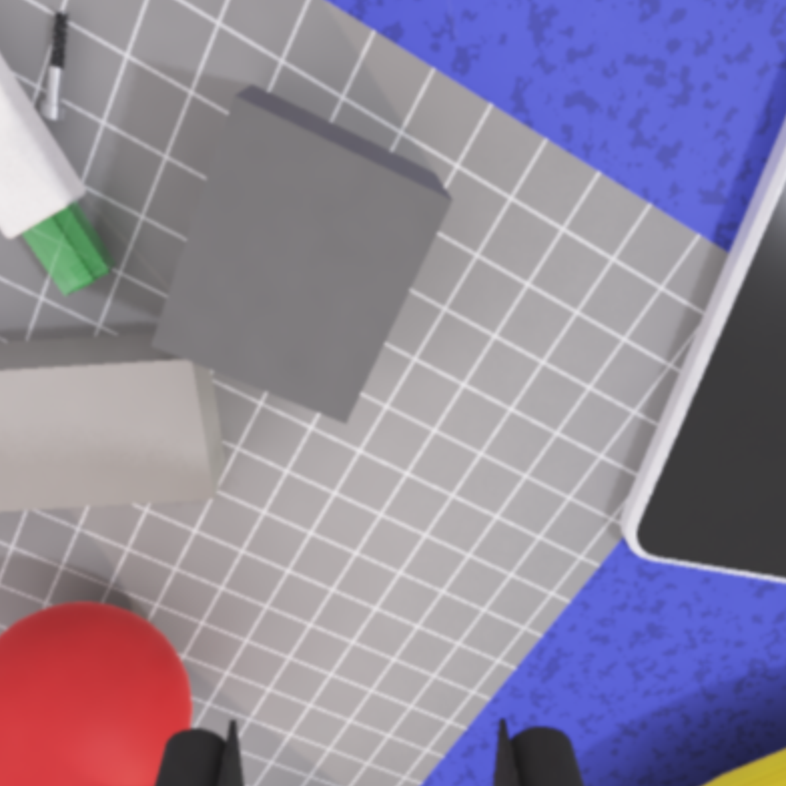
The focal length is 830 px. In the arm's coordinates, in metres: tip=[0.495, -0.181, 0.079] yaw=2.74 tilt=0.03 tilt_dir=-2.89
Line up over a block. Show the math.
Block: at (299, 255)
Spot straight below the gripper: (358, 485)
Offset right in the picture ≈ -0.011 m
Offset up in the picture ≈ 0.066 m
Picture right, in the arm's axes = (cos(yaw), sin(yaw)) = (cos(2.74), sin(2.74)) = (-0.920, 0.391)
Picture up, in the arm's axes = (-sin(yaw), cos(yaw)) = (-0.391, -0.920)
Move = offset right × picture right + offset up × picture up = -0.011 × (-0.920, 0.391) + 0.066 × (-0.391, -0.920) = (-0.016, -0.065) m
New position = tip + move = (0.495, -0.181) + (-0.016, -0.065) = (0.479, -0.246) m
Length of the move = √((-0.016)² + (-0.065)²) = 0.067 m
Lined up before moving (within 0.02 m)? 0.067 ≥ 0.02, so no
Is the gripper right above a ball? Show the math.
Ball: at (73, 714)
Spot straight below the gripper: (358, 485)
Offset right in the picture ≈ -0.065 m
Offset up in the picture ≈ -0.030 m
Picture right, in the arm's axes = (cos(yaw), sin(yaw)) = (cos(2.74), sin(2.74)) = (-0.920, 0.391)
Picture up, in the arm's axes = (-sin(yaw), cos(yaw)) = (-0.391, -0.920)
Move = offset right × picture right + offset up × picture up = -0.065 × (-0.920, 0.391) + (-0.030) × (-0.391, -0.920) = (0.072, 0.002) m
New position = tip + move = (0.495, -0.181) + (0.072, 0.002) = (0.567, -0.179) m
Length of the move = √(0.072² + 0.002²) = 0.072 m
Lined up (within 0.02 m)? 0.072 ≥ 0.02, so no
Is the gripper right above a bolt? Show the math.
Bolt: at (57, 69)
Spot straight below the gripper: (358, 485)
Offset right in the picture ≈ -0.057 m
Offset up in the picture ≈ 0.096 m
Picture right, in the arm's axes = (cos(yaw), sin(yaw)) = (cos(2.74), sin(2.74)) = (-0.920, 0.391)
Picture up, in the arm's axes = (-sin(yaw), cos(yaw)) = (-0.391, -0.920)
Move = offset right × picture right + offset up × picture up = -0.057 × (-0.920, 0.391) + 0.096 × (-0.391, -0.920) = (0.015, -0.111) m
New position = tip + move = (0.495, -0.181) + (0.015, -0.111) = (0.510, -0.292) m
Length of the move = √(0.015² + (-0.111)²) = 0.112 m
Lined up (within 0.02 m)? 0.112 ≥ 0.02, so no
